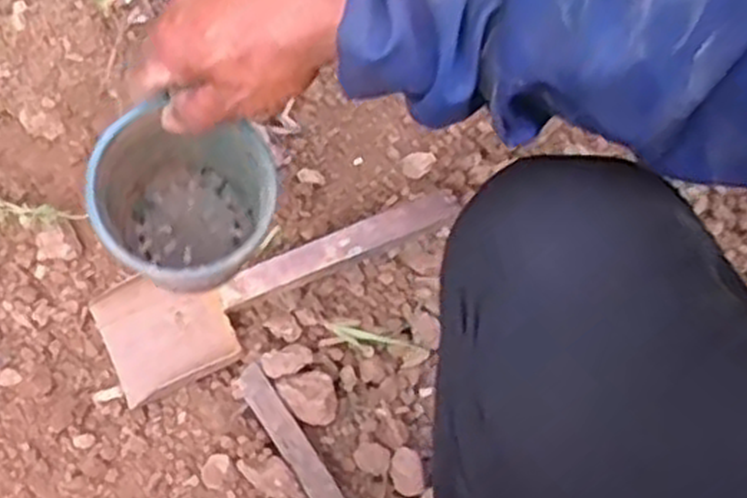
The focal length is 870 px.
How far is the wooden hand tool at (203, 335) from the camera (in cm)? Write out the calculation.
Edges: (107, 356), (455, 199)
Actual size parallel to the image plane ≈ 28.9 cm
Size in pixels = √((455 - 107)² + (356 - 199)²) = 382 px
Distance = focal length · actual size / size in pixels = 870 · 28.9 / 382 = 65.8 cm
